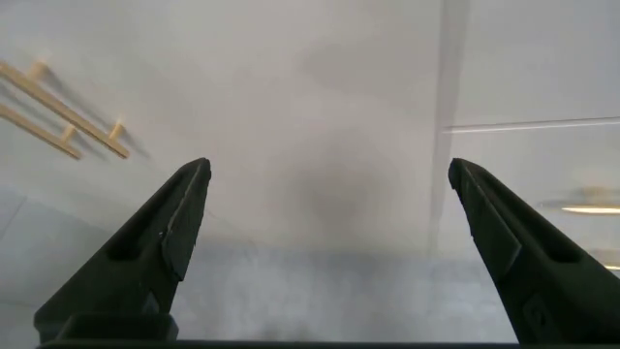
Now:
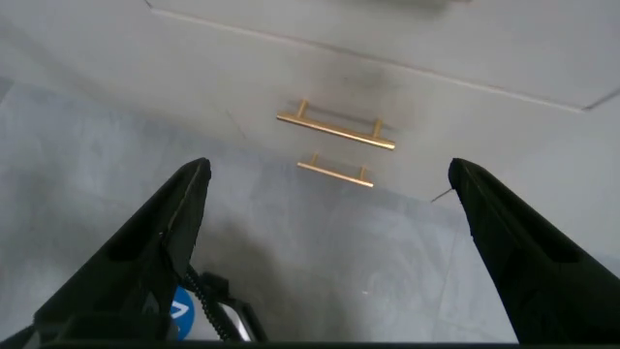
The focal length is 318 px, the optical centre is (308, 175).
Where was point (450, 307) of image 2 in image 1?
out of view
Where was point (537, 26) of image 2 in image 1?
out of view
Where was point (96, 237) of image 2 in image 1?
out of view
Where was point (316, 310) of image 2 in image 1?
out of view
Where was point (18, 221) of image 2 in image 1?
out of view
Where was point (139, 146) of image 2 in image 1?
[288, 285]
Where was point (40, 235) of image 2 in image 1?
out of view
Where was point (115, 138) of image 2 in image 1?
[260, 282]
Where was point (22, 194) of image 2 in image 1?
out of view
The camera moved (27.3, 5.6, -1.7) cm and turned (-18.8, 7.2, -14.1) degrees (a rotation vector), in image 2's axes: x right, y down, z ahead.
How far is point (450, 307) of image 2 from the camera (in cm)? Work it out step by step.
Match in image 1: out of view, so can't triangulate
Depth: about 70.8 cm
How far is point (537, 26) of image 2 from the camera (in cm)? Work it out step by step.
Match in image 1: out of view, so can't triangulate
Depth: about 16.4 cm
